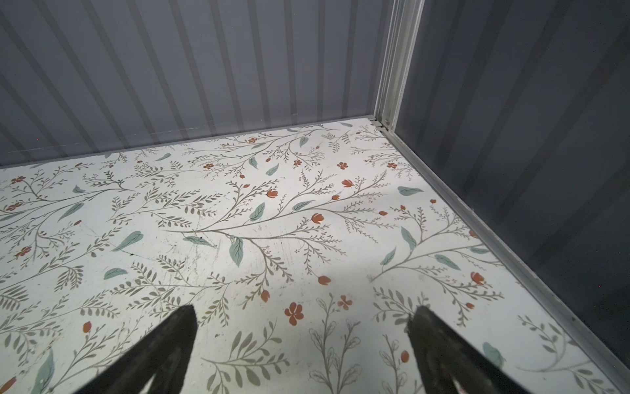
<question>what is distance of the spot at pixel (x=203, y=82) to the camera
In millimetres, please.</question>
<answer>about 387 millimetres</answer>
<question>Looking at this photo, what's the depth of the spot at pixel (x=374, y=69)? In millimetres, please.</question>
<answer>about 427 millimetres</answer>
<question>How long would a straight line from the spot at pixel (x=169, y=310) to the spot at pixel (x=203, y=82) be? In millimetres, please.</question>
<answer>about 342 millimetres</answer>
